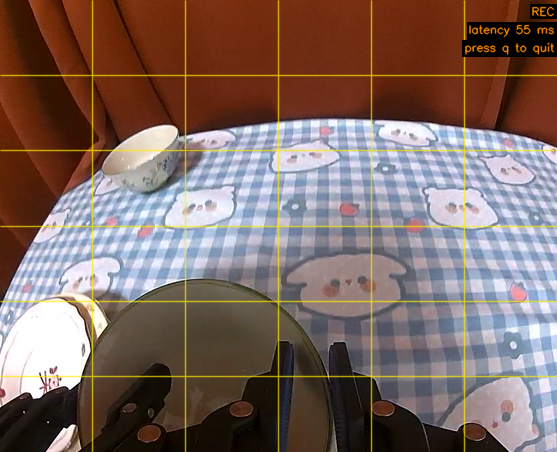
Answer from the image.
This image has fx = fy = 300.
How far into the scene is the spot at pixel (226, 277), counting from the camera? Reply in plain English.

Roughly 30.1 cm from the viewpoint.

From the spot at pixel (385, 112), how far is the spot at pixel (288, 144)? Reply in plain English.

They're about 18.3 cm apart.

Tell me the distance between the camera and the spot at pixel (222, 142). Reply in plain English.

Maybe 50.3 cm.

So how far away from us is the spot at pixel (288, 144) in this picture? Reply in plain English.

Depth: 46.3 cm.

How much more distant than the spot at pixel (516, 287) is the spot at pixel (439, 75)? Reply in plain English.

By about 15.8 cm.

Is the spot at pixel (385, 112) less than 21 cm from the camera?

No.

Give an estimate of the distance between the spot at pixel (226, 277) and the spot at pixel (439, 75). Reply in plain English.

45.0 cm or so.

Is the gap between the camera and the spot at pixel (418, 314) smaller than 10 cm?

No.

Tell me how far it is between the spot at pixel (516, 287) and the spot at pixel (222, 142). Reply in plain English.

About 48.3 cm.

